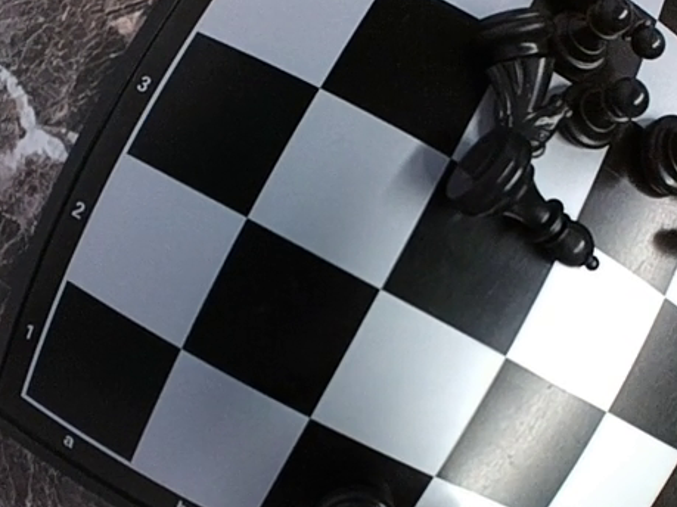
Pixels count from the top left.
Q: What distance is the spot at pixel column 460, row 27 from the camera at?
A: Approx. 0.104 m.
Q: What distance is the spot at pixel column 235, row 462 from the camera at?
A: Approx. 0.105 m.
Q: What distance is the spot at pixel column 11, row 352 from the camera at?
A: Approx. 0.104 m.
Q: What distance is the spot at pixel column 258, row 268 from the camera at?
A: Approx. 0.105 m.
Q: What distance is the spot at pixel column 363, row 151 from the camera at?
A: Approx. 0.105 m.
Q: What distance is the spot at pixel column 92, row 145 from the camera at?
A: Approx. 0.104 m.
